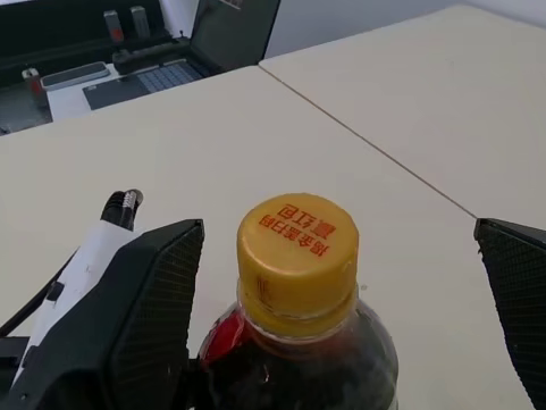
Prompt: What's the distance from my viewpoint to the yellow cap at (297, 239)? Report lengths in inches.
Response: Depth: 3.7 in.

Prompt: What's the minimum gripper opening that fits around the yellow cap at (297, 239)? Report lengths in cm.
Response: Maybe 2.5 cm.

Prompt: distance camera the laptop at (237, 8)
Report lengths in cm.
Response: 85.1 cm or so.

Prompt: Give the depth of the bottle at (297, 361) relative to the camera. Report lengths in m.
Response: 0.108 m, roughly.

